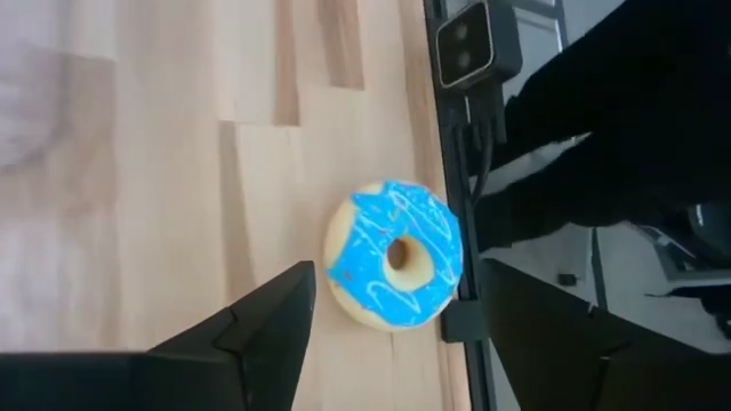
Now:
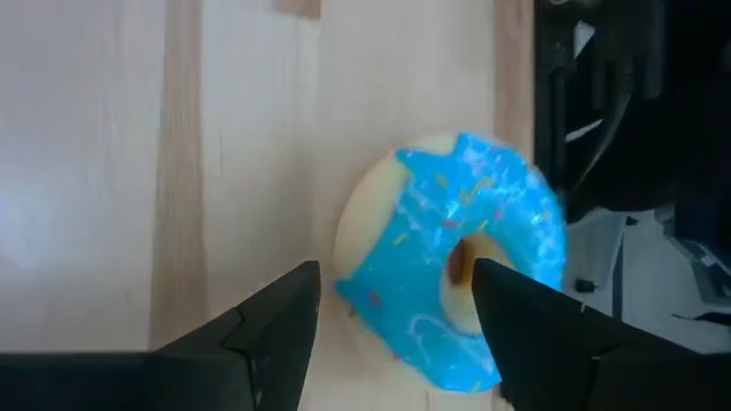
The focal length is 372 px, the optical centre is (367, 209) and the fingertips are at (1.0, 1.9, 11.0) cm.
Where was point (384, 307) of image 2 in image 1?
[352, 280]
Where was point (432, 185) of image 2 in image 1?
[370, 212]
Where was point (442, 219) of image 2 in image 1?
[379, 230]
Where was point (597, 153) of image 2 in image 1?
[483, 178]
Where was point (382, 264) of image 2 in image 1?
[348, 257]
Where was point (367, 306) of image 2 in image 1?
[343, 280]
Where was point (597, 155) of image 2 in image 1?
[485, 178]
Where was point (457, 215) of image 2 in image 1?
[388, 227]
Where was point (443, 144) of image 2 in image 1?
[376, 188]
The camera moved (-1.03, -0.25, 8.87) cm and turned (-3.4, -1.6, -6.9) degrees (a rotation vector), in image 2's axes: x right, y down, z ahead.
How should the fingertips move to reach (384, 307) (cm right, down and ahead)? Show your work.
In image 1: (352, 280)
Lens distortion: small
Without the rotation = (352, 280) rotated by (3.4, 1.6, 6.9) degrees = (355, 256)
Shift in y = 256 - 307 = -51 px
Pixels from centre = 256 - 209 = 47 px
Depth = (focal length × move down - pixels from centre × move ahead) / shift = (372 × (-0.25) - 47 × 8.87) / (-51) = (-93 - 416.89) / (-51) = -509.89 / (-51) = 10.0 cm
Right of the camera = (x - centre x) × depth / focal length = (384 - 367) × 10.0 / 372 = 0.5 cm
Down from the camera = (y - centre y) × depth / focal length = (307 - 209) × 10.0 / 372 = 2.6 cm
From the fingertips = (right, down, depth) - fingertips = (0.5, 2.6, 10.0) - (1.0, 1.9, 11.0) = (-0.5, 0.7, -1.0) cm
If I closed now, would that point be between the fingertips? yes
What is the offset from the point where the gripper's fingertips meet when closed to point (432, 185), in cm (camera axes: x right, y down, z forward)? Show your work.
In image 1: (370, 212)
Lens distortion: small
Without the rotation = (370, 212) rotated by (3.4, 1.6, 6.9) degrees = (381, 191)
Shift in x = 381 - 432 = -51 px
Pixels from centre = 381 - 367 = 14 px
Depth = (focal length × move right - pixels from centre × move ahead) / shift = (372 × (-1.03) - 14 × 8.87) / (-51) = (-383.16 - 124.18) / (-51) = -507.34 / (-51) = 9.9 cm
Right of the camera = (x - centre x) × depth / focal length = (432 - 367) × 9.9 / 372 = 1.7 cm
Down from the camera = (y - centre y) × depth / focal length = (185 - 209) × 9.9 / 372 = -0.6 cm
From the fingertips = (right, down, depth) - fingertips = (1.7, -0.6, 9.9) - (1.0, 1.9, 11.0) = (0.7, -2.5, -1.1) cm
If I closed now, would that point be between the fingertips? no
